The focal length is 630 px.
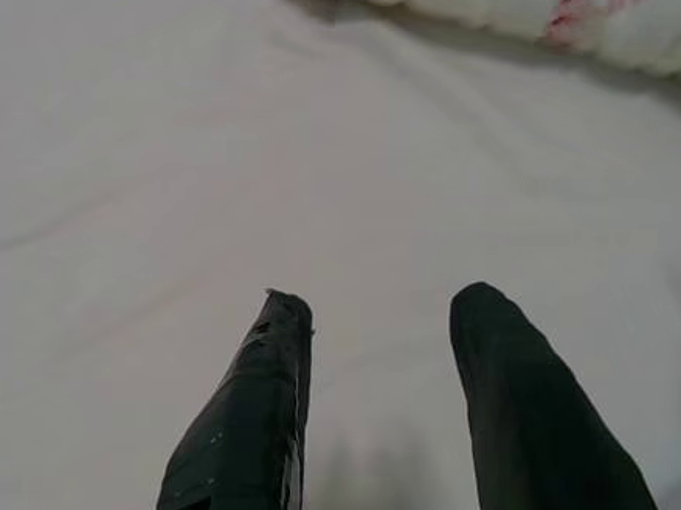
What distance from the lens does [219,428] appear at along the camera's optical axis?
0.071 m

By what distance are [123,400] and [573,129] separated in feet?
1.005

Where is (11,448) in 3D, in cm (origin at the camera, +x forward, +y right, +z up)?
(35.0, -18.5, -10.9)

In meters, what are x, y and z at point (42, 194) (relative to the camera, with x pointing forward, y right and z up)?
(0.444, -0.212, 0.043)

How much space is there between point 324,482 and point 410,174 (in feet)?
0.614

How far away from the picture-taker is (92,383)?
362 mm

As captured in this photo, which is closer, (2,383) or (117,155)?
(2,383)

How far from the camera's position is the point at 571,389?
0.077 meters

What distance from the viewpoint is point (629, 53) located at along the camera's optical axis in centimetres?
36.6

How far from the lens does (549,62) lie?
16.13 inches

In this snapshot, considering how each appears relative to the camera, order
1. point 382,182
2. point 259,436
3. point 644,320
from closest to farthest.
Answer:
point 259,436 → point 644,320 → point 382,182

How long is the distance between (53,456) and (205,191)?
183mm

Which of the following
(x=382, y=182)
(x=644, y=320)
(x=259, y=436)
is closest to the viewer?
(x=259, y=436)

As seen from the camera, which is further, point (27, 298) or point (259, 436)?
point (27, 298)

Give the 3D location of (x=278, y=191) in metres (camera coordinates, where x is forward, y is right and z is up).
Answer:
(0.406, -0.040, 0.040)

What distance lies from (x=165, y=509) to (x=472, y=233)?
0.319 m

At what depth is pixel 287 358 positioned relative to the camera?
0.281ft

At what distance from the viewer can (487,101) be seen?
40.7 centimetres

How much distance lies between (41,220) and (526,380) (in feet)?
1.386

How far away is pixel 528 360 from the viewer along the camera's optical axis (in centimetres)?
8.1

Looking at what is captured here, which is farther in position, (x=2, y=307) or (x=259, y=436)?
(x=2, y=307)

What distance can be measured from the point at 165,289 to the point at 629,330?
260 millimetres

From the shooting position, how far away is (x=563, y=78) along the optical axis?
15.85 inches
